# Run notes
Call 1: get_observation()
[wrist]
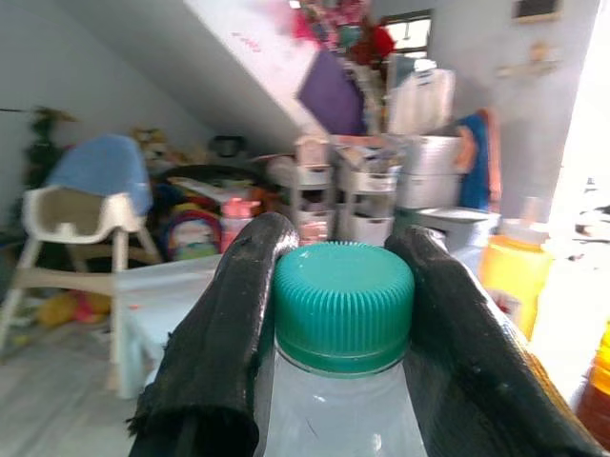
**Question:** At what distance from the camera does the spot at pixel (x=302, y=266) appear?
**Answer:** Depth: 81 mm.

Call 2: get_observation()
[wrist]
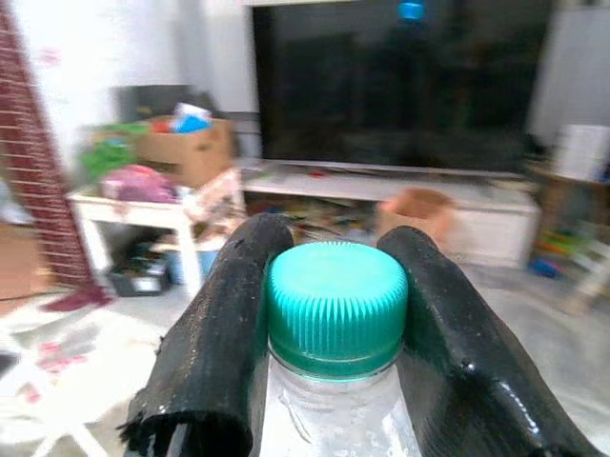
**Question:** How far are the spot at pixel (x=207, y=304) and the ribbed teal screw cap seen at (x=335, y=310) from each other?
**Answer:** Roughly 22 mm.

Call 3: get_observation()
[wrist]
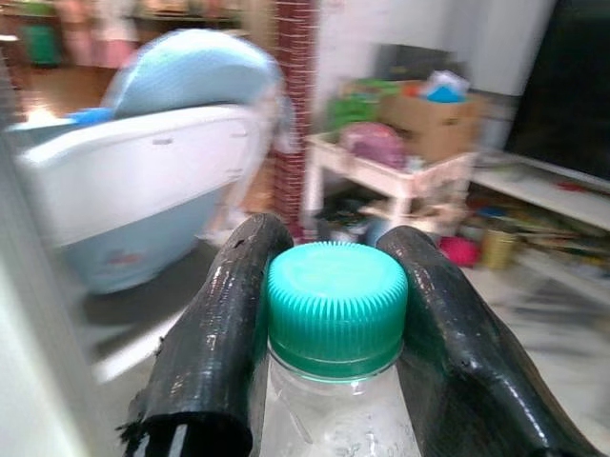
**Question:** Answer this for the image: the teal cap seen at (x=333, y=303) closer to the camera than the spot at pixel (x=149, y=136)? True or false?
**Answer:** true

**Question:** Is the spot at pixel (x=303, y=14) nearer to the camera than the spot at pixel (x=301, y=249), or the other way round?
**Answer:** Looks like the spot at pixel (x=301, y=249).

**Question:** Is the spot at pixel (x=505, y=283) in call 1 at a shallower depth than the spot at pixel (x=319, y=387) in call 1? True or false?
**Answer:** false

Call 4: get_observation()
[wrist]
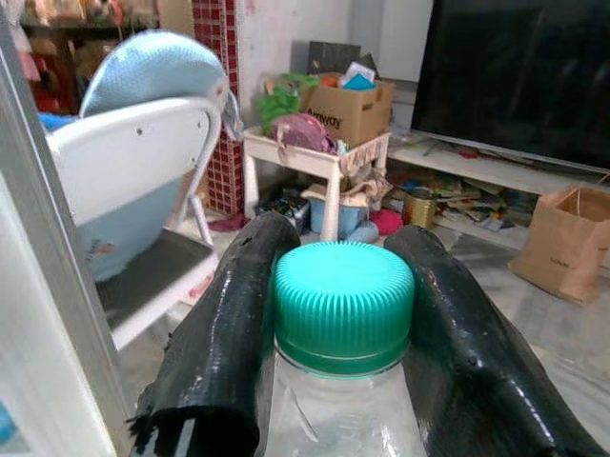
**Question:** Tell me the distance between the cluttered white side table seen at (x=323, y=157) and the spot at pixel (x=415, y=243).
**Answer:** Best guess: 1349 mm.

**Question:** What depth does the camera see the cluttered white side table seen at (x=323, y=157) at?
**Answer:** It's roughly 1411 mm from the lens.

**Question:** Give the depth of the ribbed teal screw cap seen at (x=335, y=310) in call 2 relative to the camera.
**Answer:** Roughly 67 mm.

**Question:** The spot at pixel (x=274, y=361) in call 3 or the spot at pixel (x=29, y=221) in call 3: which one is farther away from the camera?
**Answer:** The more distant is the spot at pixel (x=29, y=221) in call 3.

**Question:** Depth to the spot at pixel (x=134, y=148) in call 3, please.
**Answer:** Depth: 462 mm.

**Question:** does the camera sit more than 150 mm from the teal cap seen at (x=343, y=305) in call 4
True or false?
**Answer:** false

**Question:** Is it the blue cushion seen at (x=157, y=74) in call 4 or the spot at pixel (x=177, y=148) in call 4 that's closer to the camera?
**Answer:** Pretty sure it's the blue cushion seen at (x=157, y=74) in call 4.

